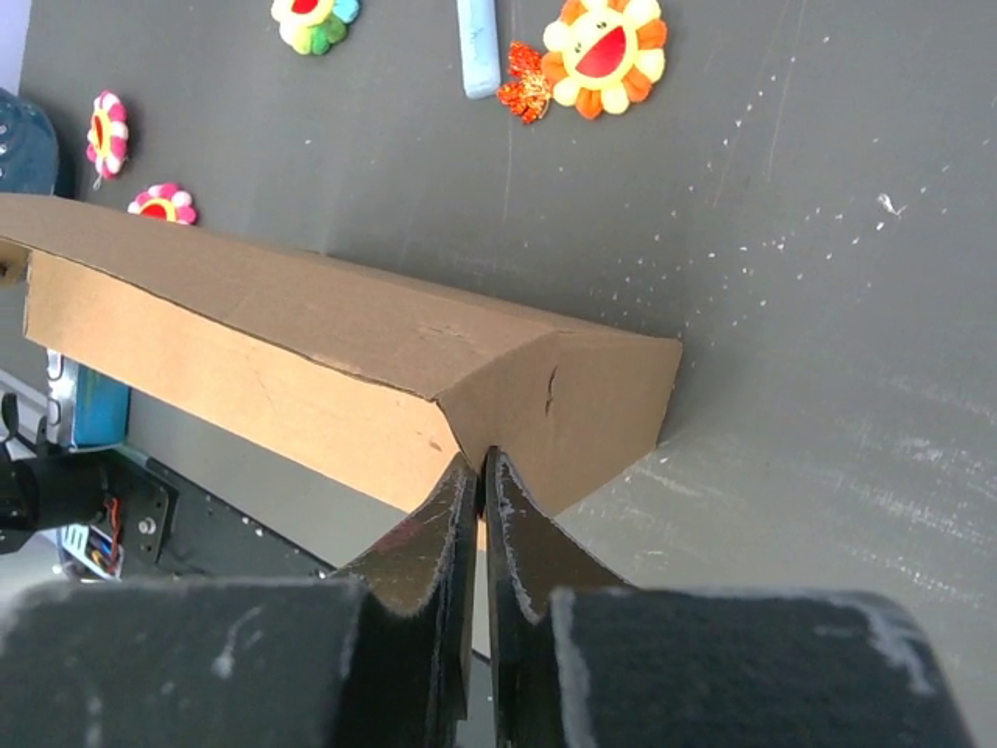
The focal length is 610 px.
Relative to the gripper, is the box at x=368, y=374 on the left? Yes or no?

Yes.

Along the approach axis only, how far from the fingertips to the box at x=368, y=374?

~0.013 m.

